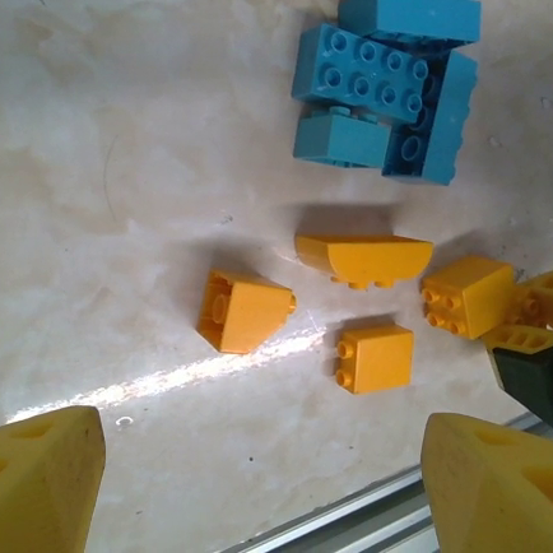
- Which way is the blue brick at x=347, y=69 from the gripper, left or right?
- Hmm, right.
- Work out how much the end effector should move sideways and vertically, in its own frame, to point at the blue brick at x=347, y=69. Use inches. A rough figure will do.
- Move the gripper 2 inches to the right and 2 inches up.
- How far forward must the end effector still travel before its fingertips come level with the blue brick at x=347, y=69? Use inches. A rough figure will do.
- Roughly 7 inches ahead of the tips.
